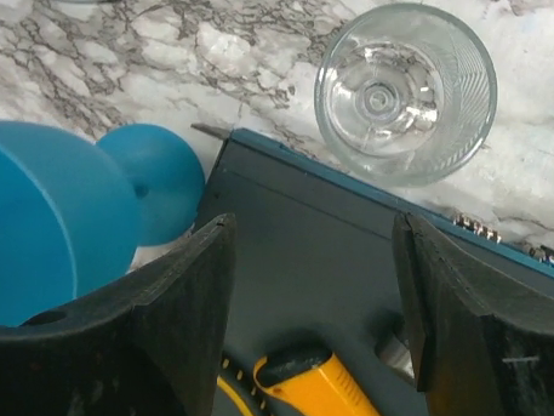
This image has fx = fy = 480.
Suppose we store range-from-camera for the blue cup @ <57, 187> and the orange utility knife @ <307, 377>. Which gets the minimum of the two ranges, the blue cup @ <57, 187> or the orange utility knife @ <307, 377>?
a) the orange utility knife
b) the blue cup
b

A sideways reach starts at the blue cup @ <57, 187> and ends at the orange utility knife @ <307, 377>. Which image direction is that, right or left?
a) right
b) left
a

Which direction, right or left, do you sweep the blue cup @ <57, 187> to get it closer to the gripper, as the camera sees it?
a) right
b) left
a

